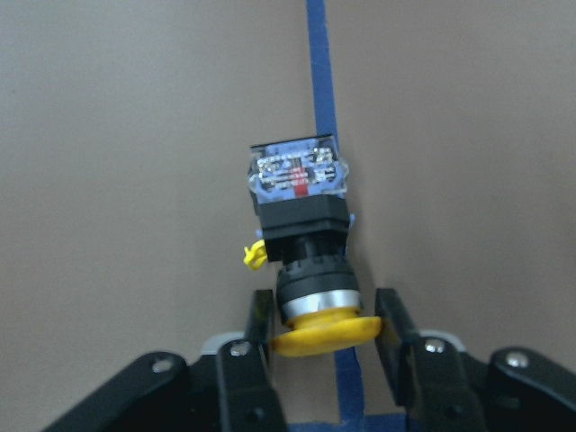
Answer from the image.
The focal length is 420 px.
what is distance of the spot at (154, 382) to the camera Roughly 10.0 cm from the viewpoint.
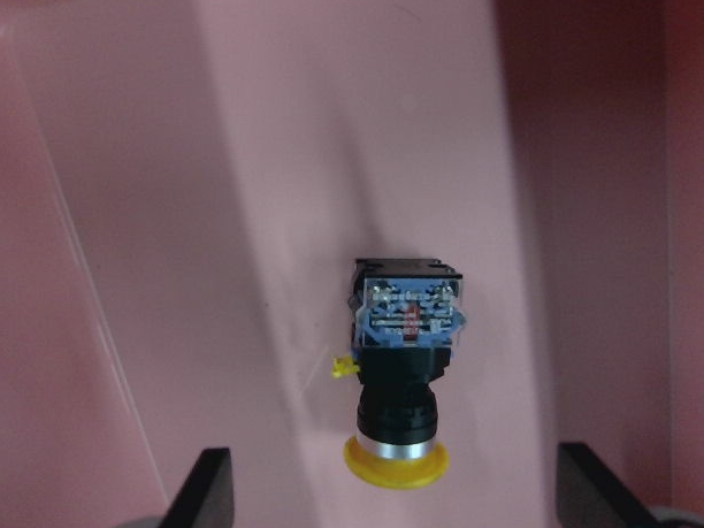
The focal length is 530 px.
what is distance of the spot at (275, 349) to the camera Roughly 20.1 cm from the viewpoint.
